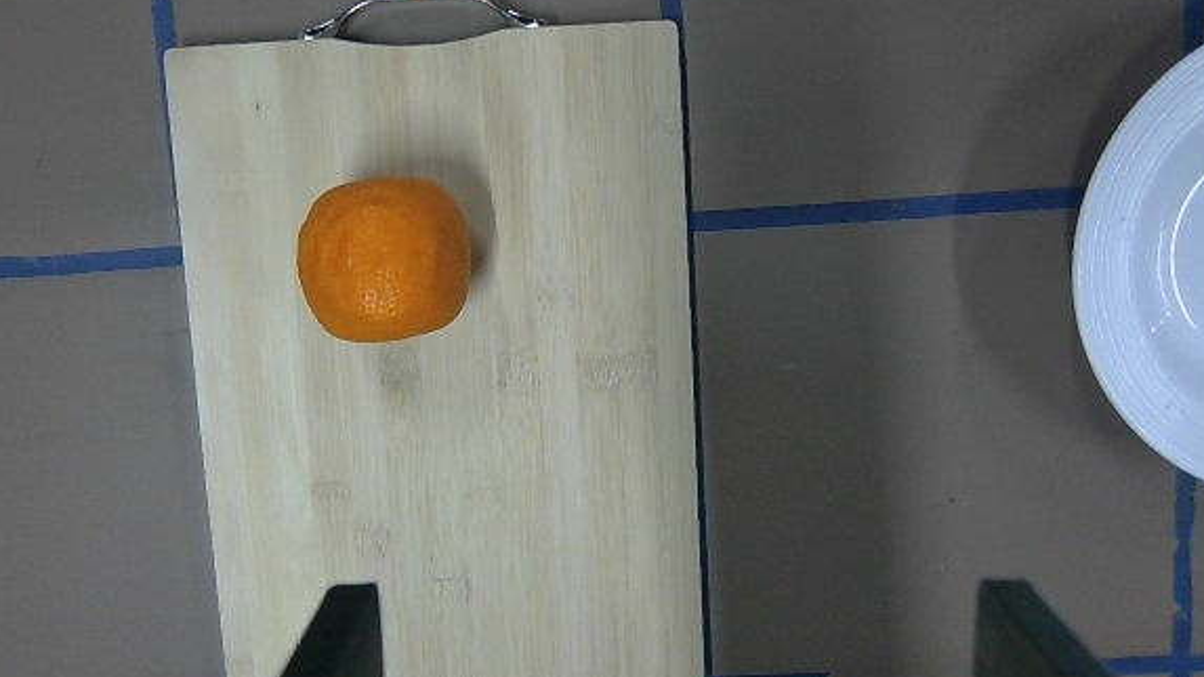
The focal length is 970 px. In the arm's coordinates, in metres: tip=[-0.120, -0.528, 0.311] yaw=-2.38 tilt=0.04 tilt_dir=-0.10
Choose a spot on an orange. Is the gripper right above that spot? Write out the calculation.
Orange: pixel (385, 242)
Going straight down, the gripper lands at: (643, 328)
Gap right in the picture ≈ -0.104 m
Gap up in the picture ≈ 0.047 m
Picture right, in the arm's axes = (cos(yaw), sin(yaw)) = (cos(-2.38), sin(-2.38)) = (-0.724, -0.690)
Picture up, in the arm's axes = (-sin(yaw), cos(yaw)) = (0.690, -0.724)
Move = gap right × picture right + gap up × picture up = -0.104 × (-0.724, -0.690) + 0.047 × (0.690, -0.724) = (0.108, 0.038) m
Target = tip + move = (-0.120, -0.528) + (0.108, 0.038) = (-0.012, -0.490) m
Length of the move = √(0.108² + 0.038²) = 0.114 m
Lined up (within 0.02 m)? 0.114 ≥ 0.02, so no
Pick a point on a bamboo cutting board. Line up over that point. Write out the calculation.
Bamboo cutting board: pixel (492, 465)
Going straight down, the gripper lands at: (643, 328)
Gap right in the picture ≈ -0.074 m
Gap up in the picture ≈ -0.066 m
Picture right, in the arm's axes = (cos(yaw), sin(yaw)) = (cos(-2.38), sin(-2.38)) = (-0.724, -0.690)
Picture up, in the arm's axes = (-sin(yaw), cos(yaw)) = (0.690, -0.724)
Move = gap right × picture right + gap up × picture up = -0.074 × (-0.724, -0.690) + (-0.066) × (0.690, -0.724) = (0.008, 0.099) m
Target = tip + move = (-0.120, -0.528) + (0.008, 0.099) = (-0.112, -0.429) m
Length of the move = √(0.008² + 0.099²) = 0.099 m
Already lined up (within 0.02 m)? 0.099 ≥ 0.02, so no
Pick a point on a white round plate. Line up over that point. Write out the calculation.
White round plate: pixel (1169, 217)
Going straight down, the gripper lands at: (643, 328)
Gap right in the picture ≈ 0.241 m
Gap up in the picture ≈ 0.048 m
Picture right, in the arm's axes = (cos(yaw), sin(yaw)) = (cos(-2.38), sin(-2.38)) = (-0.724, -0.690)
Picture up, in the arm's axes = (-sin(yaw), cos(yaw)) = (0.690, -0.724)
Move = gap right × picture right + gap up × picture up = 0.241 × (-0.724, -0.690) + 0.048 × (0.690, -0.724) = (-0.141, -0.201) m
Target = tip + move = (-0.120, -0.528) + (-0.141, -0.201) = (-0.261, -0.729) m
Length of the move = √((-0.141)² + (-0.201)²) = 0.246 m
Already lined up (within 0.02 m)? 0.246 ≥ 0.02, so no
